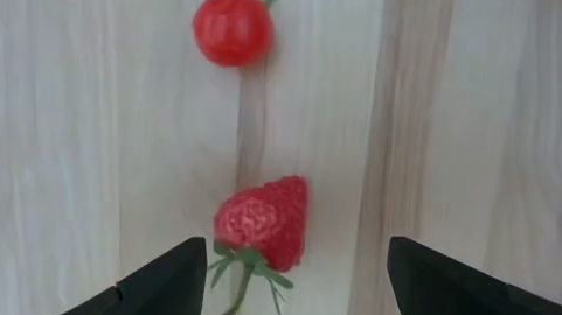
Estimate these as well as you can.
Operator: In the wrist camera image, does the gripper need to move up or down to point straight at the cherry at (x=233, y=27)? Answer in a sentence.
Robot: In the camera picture, the jaws need to travel toward the cherry at (x=233, y=27) by going up.
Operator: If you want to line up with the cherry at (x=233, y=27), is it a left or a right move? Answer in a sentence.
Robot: To reach the cherry at (x=233, y=27), the hand has to go left.
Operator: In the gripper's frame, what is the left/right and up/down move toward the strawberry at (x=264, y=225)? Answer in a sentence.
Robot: The horizontal and vertical correction to target the strawberry at (x=264, y=225) is 0.4in to the left and 0.2in up.
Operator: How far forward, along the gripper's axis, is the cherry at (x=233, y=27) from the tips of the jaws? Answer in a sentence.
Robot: Looking down the gripper's axis, the fingertips are behind the cherry at (x=233, y=27) by 1.1in.
